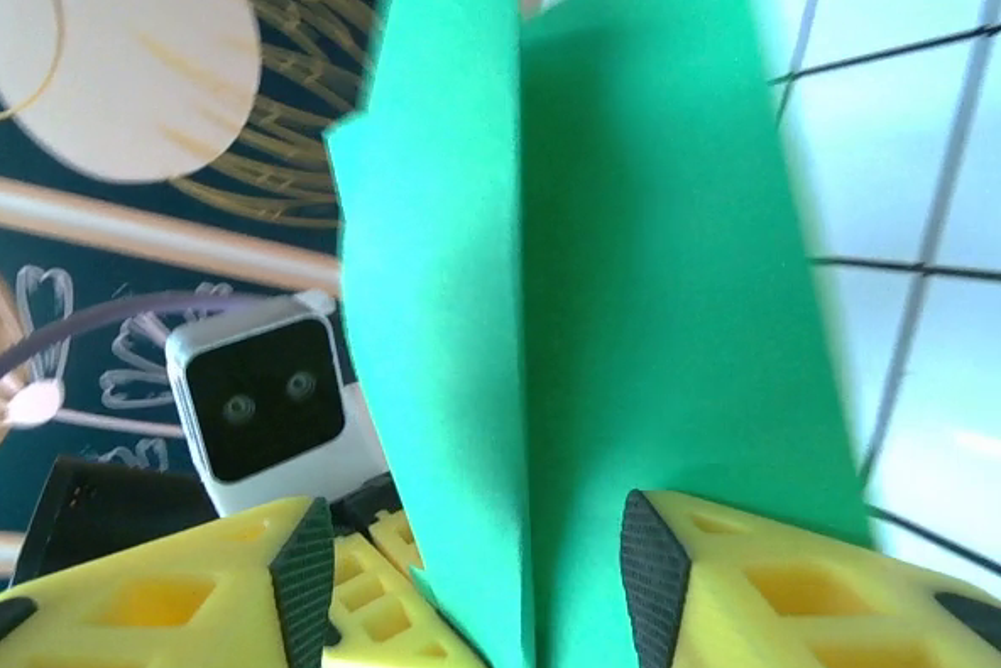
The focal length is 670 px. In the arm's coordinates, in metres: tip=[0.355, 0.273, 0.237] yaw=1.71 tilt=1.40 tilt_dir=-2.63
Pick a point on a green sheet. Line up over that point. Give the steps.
Green sheet: at (668, 350)
Going straight down, the gripper lands at: (581, 543)
Offset right in the picture ≈ 0.028 m
Offset up in the picture ≈ 0.016 m
Picture right, in the arm's axes = (cos(yaw), sin(yaw)) = (cos(1.71), sin(1.71)) = (-0.139, 0.990)
Picture up, in the arm's axes = (-sin(yaw), cos(yaw)) = (-0.990, -0.139)
Move = offset right * picture right + offset up * picture up = 0.028 * (-0.139, 0.990) + 0.016 * (-0.990, -0.139) = (-0.020, 0.025) m
New position = tip + move = (0.355, 0.273) + (-0.020, 0.025) = (0.335, 0.298) m
Distance to move = sqrt((-0.020)^2 + 0.025^2) = 0.032 m
Lined up to begin with (within 0.02 m)? 0.032 >= 0.02, so no
